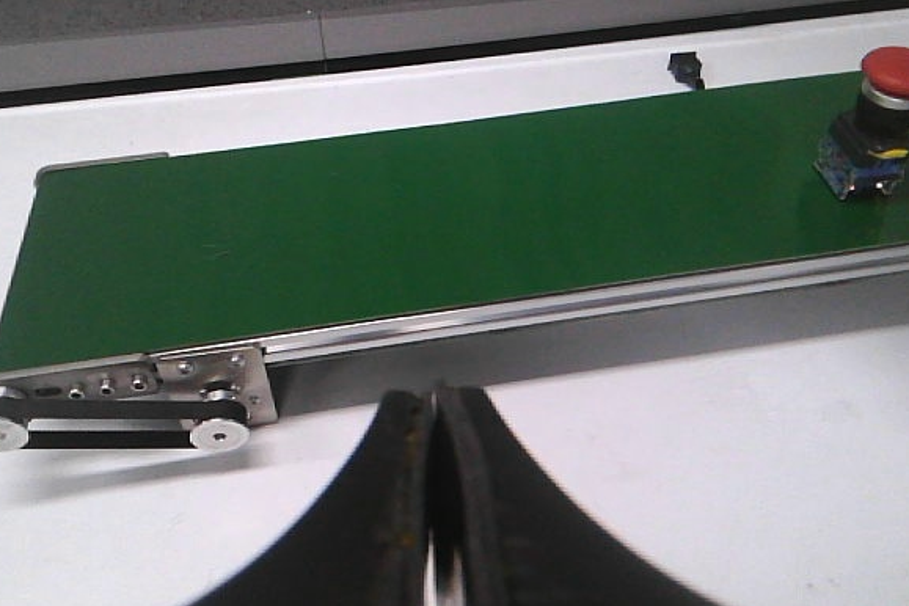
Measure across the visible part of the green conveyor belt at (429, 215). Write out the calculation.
Actual span ≈ 43.9 cm
Edges: (15, 273), (810, 162)
Apparent span = sqrt((810 - 15)^2 + (273 - 162)^2) = 803 px
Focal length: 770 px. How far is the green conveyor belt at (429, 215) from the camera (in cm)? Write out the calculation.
Depth = focal length * actual span / apparent span = 770 * 43.9 / 803 = 42.1 cm
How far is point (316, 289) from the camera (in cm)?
39.2
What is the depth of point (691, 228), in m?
0.410
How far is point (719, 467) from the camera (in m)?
0.391
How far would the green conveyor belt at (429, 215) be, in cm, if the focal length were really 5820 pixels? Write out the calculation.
Depth = focal length * actual span / apparent span = 5820 * 43.9 / 803 = 318.2 cm
